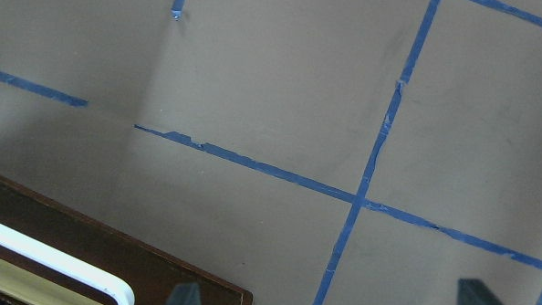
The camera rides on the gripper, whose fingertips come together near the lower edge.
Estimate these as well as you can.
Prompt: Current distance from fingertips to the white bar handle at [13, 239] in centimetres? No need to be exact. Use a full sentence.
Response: From the end effector fingertips to the white bar handle at [13, 239] it is 24 centimeters.

